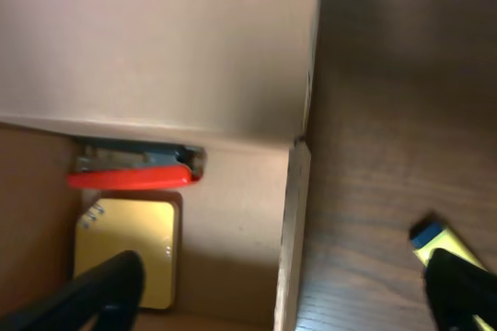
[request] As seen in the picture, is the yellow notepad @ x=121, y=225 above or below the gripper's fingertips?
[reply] Above.
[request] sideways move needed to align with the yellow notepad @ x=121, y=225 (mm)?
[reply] Left 121 mm.
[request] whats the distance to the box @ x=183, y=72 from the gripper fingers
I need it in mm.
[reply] 105 mm.
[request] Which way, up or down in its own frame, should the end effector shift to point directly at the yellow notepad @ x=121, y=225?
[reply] Down.
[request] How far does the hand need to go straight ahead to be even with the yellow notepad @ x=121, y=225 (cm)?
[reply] 11.4 cm.
